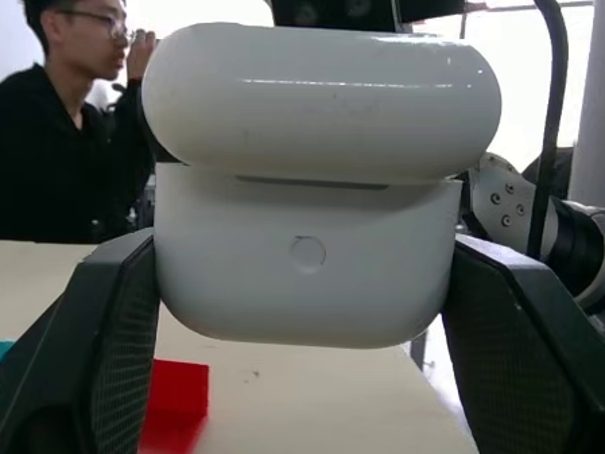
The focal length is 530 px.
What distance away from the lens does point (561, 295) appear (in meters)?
0.073

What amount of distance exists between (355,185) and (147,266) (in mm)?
36

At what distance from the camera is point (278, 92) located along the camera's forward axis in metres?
0.071

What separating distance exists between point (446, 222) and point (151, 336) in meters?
0.052

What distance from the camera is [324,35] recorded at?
0.076 m

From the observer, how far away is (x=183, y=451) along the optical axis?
1.081 feet

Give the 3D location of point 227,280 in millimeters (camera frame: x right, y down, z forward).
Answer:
(-12, 9, 86)

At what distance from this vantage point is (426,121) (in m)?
0.073

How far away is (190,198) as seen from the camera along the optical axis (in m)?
0.084

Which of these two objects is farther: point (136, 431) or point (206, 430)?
point (206, 430)

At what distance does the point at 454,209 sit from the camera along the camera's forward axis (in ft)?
0.290

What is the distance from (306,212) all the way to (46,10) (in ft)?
3.344

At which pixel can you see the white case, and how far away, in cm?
(325, 186), 8.4 cm

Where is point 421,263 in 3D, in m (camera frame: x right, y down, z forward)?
(0.019, 0.006, 0.086)

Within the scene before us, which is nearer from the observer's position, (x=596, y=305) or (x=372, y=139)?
(x=372, y=139)

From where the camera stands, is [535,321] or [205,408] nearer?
[535,321]

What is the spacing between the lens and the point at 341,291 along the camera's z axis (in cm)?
8.6
